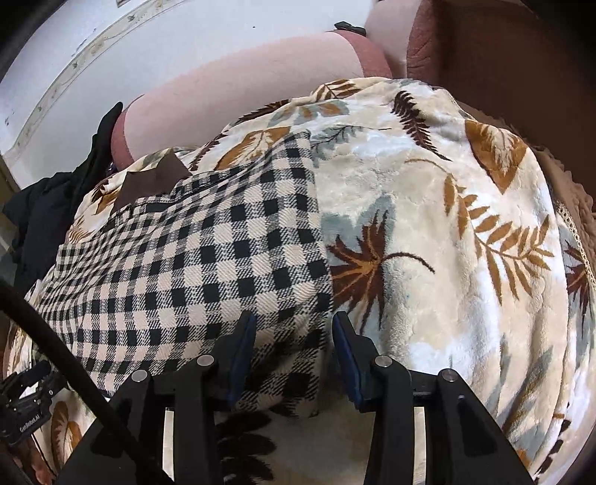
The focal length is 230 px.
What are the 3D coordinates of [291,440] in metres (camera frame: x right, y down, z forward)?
(-0.001, 0.108, 0.104)

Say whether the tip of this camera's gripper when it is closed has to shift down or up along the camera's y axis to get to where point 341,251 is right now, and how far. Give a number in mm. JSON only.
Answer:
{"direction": "up", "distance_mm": 41}

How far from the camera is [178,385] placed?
0.199 feet

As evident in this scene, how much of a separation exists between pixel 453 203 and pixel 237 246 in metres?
0.177

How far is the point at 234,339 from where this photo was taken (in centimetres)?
9.1

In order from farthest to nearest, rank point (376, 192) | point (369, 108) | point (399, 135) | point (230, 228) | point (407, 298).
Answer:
point (369, 108)
point (399, 135)
point (376, 192)
point (230, 228)
point (407, 298)

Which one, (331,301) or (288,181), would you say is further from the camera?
(288,181)

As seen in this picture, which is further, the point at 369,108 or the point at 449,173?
the point at 369,108

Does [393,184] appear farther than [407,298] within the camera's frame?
Yes

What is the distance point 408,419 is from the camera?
0.048m

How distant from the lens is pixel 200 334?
0.143 m

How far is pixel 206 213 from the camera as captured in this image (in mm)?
189

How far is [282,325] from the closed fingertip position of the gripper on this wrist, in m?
0.012

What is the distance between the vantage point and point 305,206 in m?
0.177

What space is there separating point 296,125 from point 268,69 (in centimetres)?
22.8

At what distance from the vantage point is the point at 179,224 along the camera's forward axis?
19.0cm

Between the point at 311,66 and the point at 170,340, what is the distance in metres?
0.583

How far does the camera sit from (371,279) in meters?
0.162

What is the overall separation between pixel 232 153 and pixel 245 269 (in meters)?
0.286

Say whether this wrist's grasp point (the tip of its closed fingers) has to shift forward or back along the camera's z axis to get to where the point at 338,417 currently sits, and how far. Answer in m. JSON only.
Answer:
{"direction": "back", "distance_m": 0.022}

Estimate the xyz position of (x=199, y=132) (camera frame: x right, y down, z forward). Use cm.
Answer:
(-23.2, -30.4, 46.4)

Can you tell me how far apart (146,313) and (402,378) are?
0.174 metres

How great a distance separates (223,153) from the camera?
37.3 centimetres

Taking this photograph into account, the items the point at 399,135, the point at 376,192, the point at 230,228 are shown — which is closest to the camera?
the point at 230,228

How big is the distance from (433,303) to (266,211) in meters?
0.136

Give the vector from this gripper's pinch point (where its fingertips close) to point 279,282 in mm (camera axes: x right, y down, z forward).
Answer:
(-11, -19, 24)

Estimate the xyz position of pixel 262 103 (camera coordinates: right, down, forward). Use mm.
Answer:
(-73, -356, 440)
